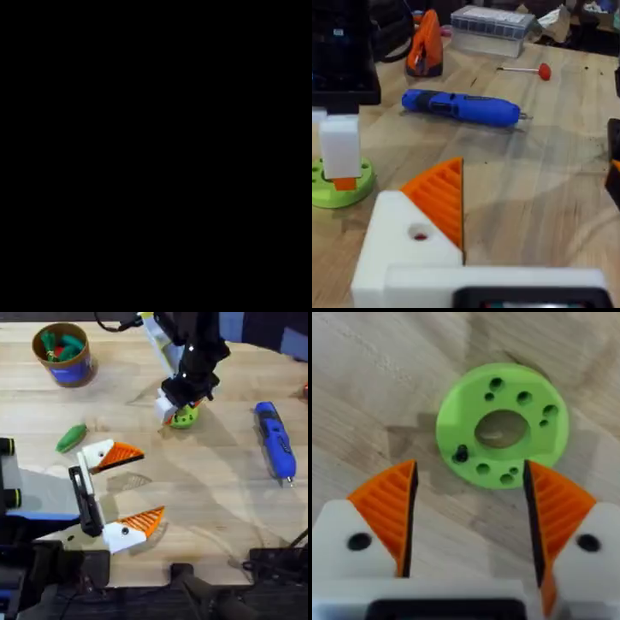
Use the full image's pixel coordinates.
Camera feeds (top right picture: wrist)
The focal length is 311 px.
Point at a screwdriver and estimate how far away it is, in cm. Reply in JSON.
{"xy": [459, 108], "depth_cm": 52.1}
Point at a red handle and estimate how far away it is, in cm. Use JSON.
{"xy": [545, 72], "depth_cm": 71.0}
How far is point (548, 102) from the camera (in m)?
0.62
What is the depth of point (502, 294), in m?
0.10
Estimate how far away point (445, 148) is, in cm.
47.8
